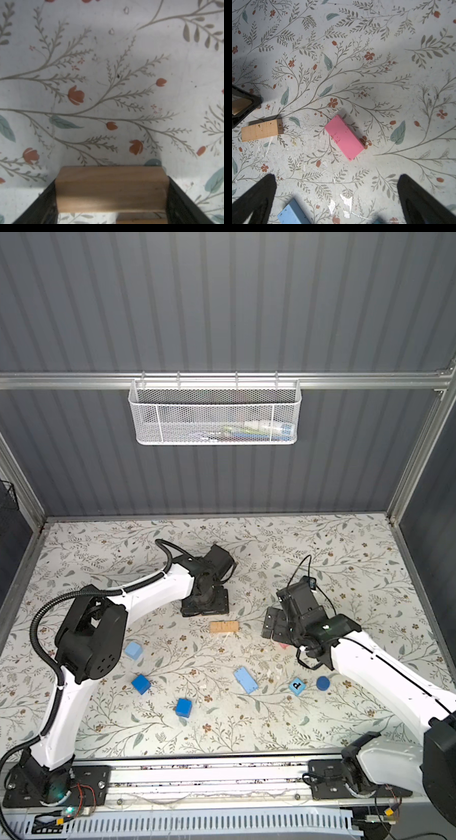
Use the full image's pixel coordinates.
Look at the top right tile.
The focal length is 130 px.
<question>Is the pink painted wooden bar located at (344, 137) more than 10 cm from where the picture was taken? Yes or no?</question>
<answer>yes</answer>
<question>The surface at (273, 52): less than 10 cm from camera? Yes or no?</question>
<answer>no</answer>
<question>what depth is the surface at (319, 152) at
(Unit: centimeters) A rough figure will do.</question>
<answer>20 cm from the camera.</answer>
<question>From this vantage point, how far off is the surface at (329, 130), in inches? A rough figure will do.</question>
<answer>Around 7 in.</answer>
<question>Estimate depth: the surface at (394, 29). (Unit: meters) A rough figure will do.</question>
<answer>0.20 m, roughly.</answer>
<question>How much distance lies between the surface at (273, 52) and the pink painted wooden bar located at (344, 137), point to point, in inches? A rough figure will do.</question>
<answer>I'd say 8 in.</answer>
